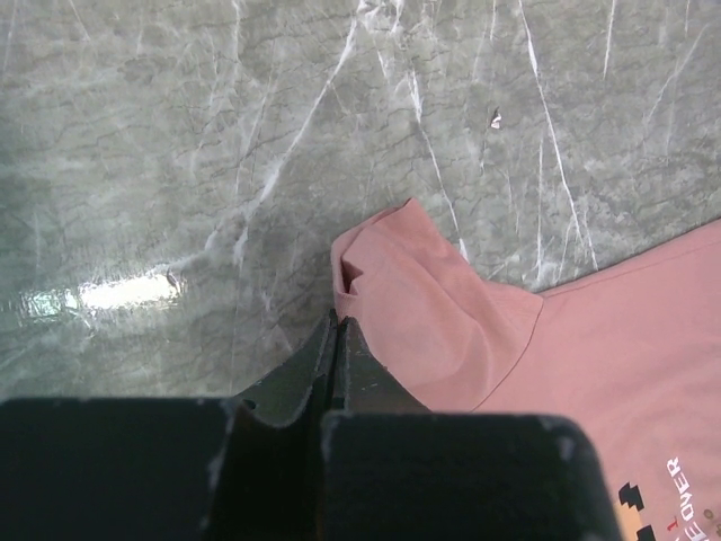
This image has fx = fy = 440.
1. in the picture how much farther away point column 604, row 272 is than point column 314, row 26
Roughly 72 millimeters.
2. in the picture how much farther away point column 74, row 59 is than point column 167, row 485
Roughly 186 millimeters.
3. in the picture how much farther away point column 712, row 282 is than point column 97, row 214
Roughly 146 millimeters.
